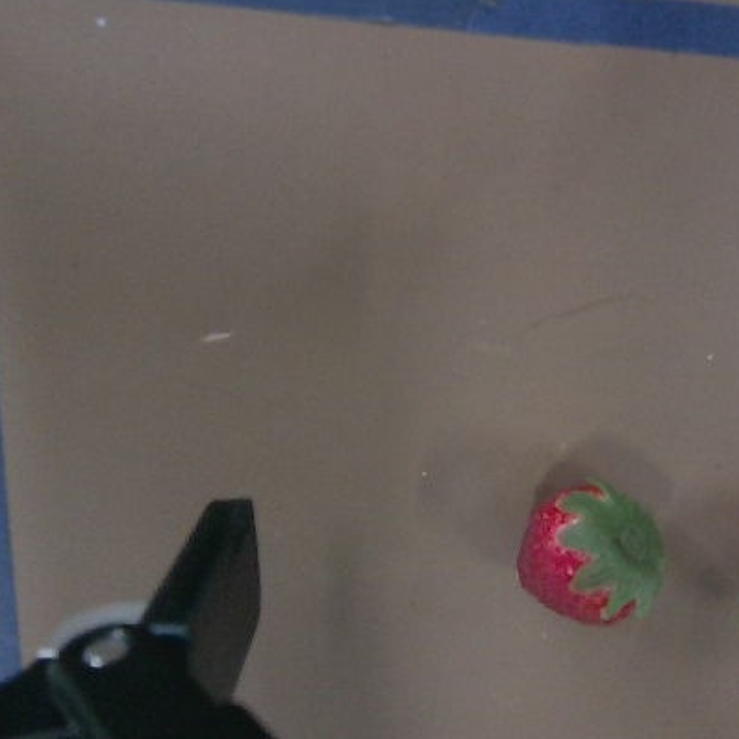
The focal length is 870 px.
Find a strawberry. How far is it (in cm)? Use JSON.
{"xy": [591, 551], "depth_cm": 18.3}
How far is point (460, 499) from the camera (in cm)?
20.7
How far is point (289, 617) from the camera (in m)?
0.22
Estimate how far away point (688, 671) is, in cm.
23.9
